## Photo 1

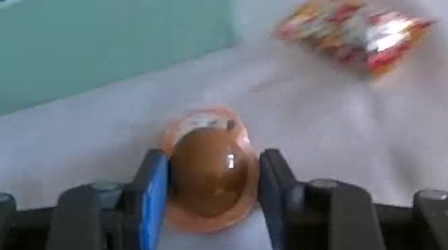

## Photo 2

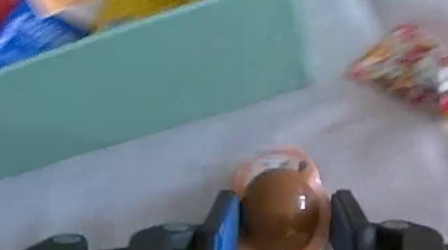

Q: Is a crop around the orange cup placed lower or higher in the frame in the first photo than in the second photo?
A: Higher.
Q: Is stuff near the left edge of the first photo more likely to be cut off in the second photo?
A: No.
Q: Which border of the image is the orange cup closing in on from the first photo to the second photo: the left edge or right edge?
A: Right edge.
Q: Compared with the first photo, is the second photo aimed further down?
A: No.
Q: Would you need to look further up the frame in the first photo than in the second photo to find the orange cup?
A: Yes.
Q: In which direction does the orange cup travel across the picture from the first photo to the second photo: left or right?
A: Right.
